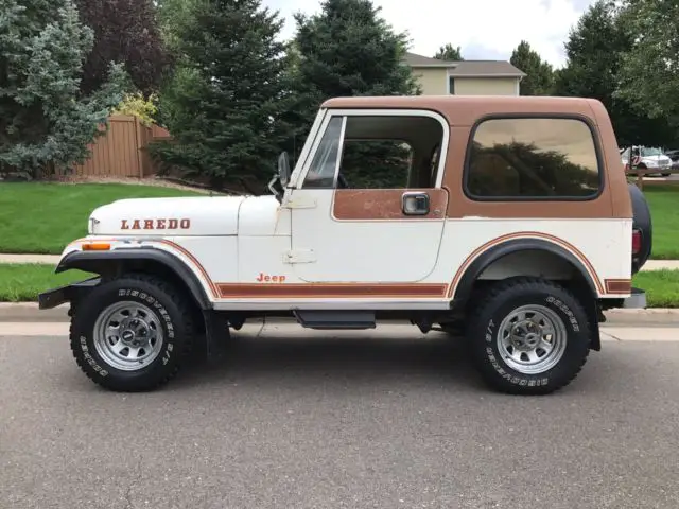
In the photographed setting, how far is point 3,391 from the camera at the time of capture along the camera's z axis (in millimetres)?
4711

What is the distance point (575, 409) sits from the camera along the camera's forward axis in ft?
14.5

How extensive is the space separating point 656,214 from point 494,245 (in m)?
12.6

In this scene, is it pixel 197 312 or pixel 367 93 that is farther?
pixel 367 93

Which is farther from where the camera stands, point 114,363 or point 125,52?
point 125,52

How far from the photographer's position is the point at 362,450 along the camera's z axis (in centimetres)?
373

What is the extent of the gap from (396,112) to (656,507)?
9.84ft

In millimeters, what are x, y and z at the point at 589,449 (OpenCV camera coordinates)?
(1507, 1174, 3770)

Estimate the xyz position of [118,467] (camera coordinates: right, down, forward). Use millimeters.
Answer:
(-1237, 1190, 3494)

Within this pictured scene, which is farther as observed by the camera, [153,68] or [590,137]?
[153,68]

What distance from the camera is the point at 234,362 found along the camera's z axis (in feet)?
18.1

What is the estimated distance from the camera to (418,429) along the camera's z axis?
4039mm

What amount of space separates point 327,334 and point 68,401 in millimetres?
2695

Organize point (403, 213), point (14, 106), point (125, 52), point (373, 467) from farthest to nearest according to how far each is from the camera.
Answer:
1. point (125, 52)
2. point (14, 106)
3. point (403, 213)
4. point (373, 467)

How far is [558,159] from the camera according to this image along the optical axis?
459 centimetres

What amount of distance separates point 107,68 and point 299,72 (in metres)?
6.43

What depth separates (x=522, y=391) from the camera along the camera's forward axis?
4.63 metres

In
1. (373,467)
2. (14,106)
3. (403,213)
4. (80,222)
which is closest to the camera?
(373,467)

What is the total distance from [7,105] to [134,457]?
15.1 meters

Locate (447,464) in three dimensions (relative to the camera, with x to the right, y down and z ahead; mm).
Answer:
(611, 1194, 3543)

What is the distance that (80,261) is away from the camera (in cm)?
462

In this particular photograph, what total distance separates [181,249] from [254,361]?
4.62 ft

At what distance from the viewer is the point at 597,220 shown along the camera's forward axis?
4.53 metres
